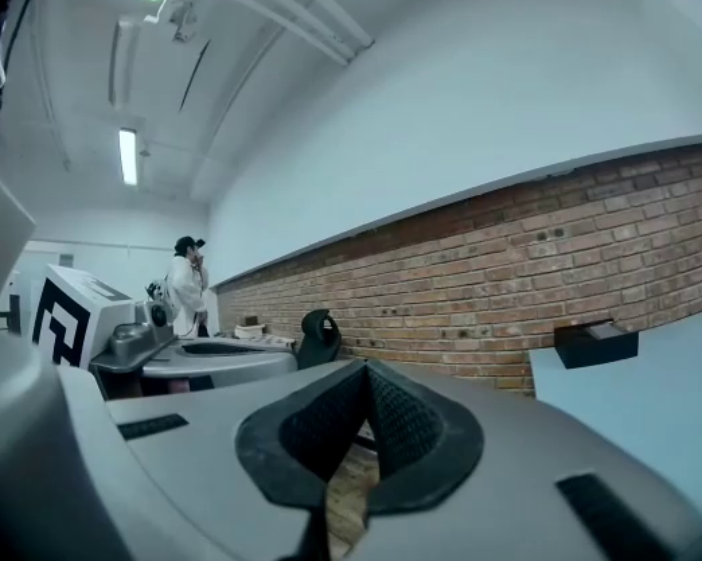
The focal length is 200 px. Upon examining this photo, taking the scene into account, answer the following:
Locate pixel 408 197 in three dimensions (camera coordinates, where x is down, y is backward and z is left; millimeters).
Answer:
(-369, -826, -252)

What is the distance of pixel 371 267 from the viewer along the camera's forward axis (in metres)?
1.139

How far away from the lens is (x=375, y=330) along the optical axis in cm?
113.4

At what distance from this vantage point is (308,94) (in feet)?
4.386

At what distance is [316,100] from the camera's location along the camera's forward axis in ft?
4.135

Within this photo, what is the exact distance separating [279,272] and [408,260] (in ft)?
4.209

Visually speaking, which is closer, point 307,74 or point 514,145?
point 514,145

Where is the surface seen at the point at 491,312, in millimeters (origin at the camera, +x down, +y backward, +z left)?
(146, -734, -582)

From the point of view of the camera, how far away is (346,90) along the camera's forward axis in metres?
1.051

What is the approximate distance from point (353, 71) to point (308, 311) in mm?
1808

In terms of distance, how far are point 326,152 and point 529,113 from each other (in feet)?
3.746

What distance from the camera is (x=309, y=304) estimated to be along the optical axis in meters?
1.532

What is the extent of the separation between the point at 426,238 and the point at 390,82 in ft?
3.074

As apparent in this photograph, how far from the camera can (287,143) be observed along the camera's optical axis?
152.2cm

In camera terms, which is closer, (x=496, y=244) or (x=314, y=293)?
(x=496, y=244)

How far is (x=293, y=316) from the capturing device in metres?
1.689

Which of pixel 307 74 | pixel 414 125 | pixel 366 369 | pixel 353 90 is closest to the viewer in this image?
pixel 366 369
